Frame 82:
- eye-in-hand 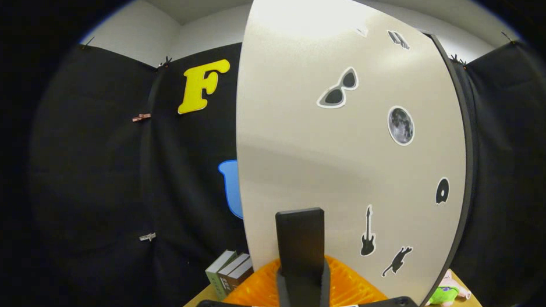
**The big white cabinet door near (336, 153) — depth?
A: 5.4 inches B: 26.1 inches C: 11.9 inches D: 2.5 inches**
A

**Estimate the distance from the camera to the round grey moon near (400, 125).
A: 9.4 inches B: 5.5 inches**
B

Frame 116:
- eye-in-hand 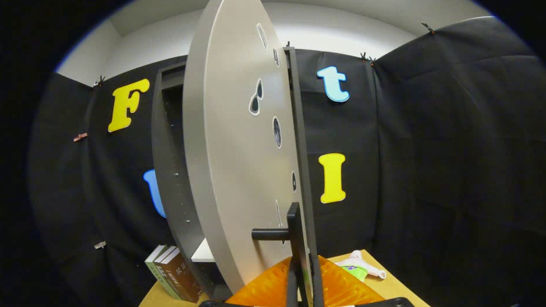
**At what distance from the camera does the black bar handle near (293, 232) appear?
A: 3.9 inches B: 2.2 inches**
A

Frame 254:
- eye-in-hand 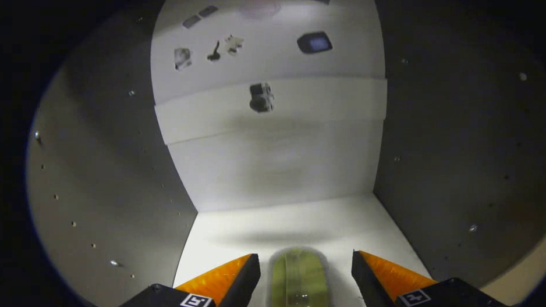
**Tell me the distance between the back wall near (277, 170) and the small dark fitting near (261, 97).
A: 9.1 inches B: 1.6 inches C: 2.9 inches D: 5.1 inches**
D

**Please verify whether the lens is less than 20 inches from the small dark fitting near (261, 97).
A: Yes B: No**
A

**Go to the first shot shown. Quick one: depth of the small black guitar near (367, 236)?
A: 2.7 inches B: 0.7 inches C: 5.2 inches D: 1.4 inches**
C

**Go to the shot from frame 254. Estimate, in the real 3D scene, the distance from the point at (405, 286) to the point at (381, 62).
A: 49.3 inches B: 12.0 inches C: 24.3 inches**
B

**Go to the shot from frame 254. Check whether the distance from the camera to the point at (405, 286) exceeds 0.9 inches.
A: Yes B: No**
A

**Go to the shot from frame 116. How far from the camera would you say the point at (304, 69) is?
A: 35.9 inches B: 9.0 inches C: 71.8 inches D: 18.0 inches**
A

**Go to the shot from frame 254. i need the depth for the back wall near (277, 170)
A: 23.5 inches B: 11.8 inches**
B

